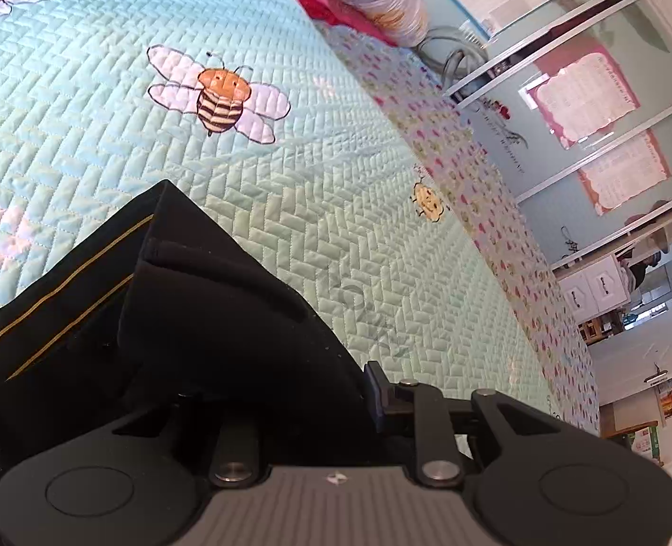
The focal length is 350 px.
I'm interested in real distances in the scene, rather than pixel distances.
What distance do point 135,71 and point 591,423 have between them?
1.529 meters

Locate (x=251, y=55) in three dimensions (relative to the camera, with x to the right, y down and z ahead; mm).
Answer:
(-116, -300, 407)

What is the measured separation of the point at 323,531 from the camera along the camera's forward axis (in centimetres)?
4.6

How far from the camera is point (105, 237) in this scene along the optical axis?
19.0cm

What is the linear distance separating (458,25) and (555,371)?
200.2 centimetres

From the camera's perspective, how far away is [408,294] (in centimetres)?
41.4

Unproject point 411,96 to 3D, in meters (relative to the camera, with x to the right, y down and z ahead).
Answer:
(0.209, -0.495, 0.882)

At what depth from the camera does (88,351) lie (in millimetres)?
157

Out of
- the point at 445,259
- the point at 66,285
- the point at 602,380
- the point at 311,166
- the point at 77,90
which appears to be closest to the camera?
the point at 66,285

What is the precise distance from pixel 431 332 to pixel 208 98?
0.373 m

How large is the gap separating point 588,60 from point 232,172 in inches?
86.69

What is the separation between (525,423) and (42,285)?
23.6 cm

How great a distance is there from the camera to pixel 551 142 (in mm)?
1706

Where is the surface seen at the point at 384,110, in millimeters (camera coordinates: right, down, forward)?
(99, -336, 669)

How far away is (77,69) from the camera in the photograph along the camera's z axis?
0.216 meters

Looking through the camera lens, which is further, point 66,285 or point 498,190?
point 498,190

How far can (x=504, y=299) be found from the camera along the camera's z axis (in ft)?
2.152

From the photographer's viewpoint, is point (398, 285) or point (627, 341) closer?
point (398, 285)

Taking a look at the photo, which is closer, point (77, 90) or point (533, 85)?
point (77, 90)

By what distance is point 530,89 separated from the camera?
1637mm

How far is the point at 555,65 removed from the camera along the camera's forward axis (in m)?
1.484

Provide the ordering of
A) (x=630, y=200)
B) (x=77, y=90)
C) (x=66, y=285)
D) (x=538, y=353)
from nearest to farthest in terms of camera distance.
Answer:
(x=66, y=285) < (x=77, y=90) < (x=538, y=353) < (x=630, y=200)

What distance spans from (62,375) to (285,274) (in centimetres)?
19.8
